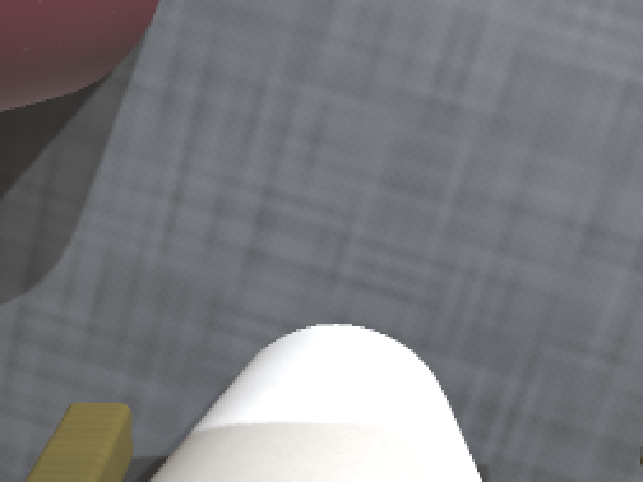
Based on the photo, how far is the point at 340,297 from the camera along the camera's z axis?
20.8 centimetres

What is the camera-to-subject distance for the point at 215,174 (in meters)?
0.203

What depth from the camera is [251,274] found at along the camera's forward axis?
0.684 ft

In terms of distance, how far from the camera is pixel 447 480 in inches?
5.43

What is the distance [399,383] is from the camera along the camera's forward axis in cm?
17.5
